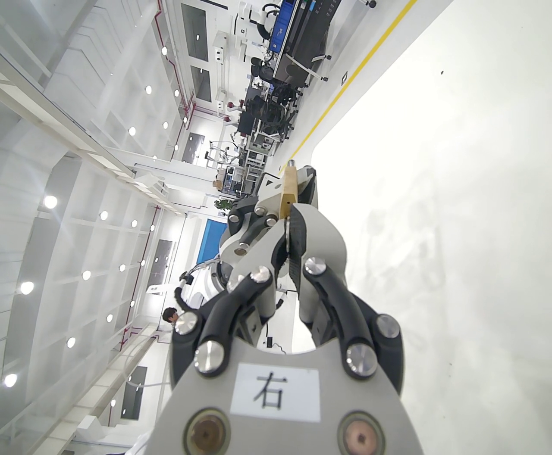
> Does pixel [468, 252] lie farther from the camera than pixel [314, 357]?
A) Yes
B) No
A) Yes
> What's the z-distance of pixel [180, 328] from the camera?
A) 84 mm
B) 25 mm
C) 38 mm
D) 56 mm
A) 84 mm
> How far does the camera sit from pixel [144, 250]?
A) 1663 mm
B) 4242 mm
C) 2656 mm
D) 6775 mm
D) 6775 mm
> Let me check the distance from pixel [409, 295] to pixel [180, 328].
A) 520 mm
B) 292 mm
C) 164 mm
B) 292 mm
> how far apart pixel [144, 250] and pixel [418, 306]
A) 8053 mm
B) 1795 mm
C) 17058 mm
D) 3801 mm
A) 8053 mm
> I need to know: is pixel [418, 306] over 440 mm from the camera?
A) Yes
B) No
B) No
